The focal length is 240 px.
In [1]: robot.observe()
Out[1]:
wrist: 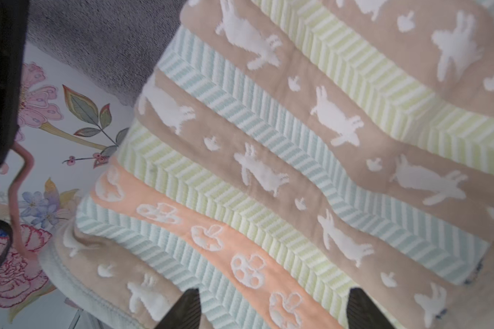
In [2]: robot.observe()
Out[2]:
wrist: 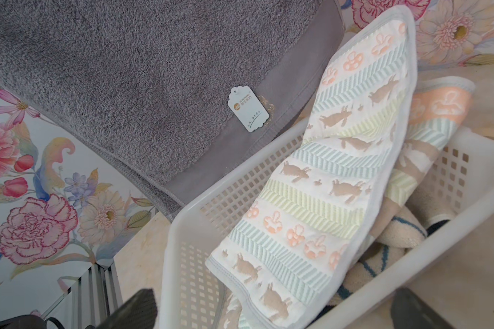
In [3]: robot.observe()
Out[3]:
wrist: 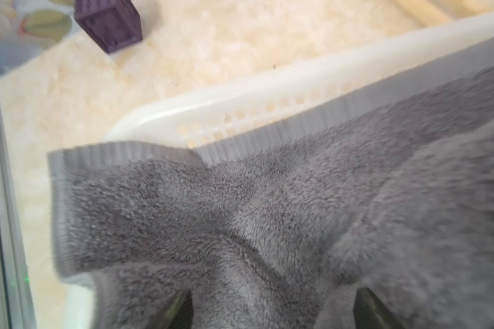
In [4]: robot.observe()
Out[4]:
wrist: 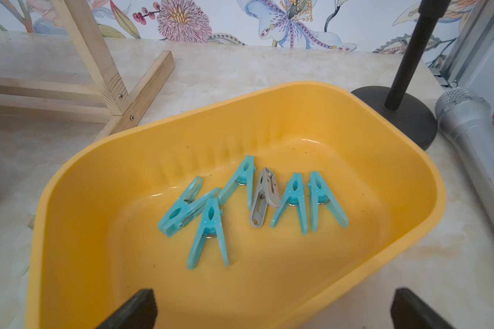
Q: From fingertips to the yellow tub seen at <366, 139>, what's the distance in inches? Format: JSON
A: {"result_in": 6.6}
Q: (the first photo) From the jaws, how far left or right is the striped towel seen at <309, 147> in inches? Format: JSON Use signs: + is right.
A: {"right_in": 1.0}
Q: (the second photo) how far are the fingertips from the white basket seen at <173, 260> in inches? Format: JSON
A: {"result_in": 10.4}
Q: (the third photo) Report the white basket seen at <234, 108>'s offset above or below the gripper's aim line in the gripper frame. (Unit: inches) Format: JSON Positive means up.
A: {"up_in": 1.9}
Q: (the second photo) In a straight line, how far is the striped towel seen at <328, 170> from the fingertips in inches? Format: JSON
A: {"result_in": 8.4}
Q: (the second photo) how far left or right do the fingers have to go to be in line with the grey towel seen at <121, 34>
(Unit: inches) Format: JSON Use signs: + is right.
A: {"right_in": -7.4}
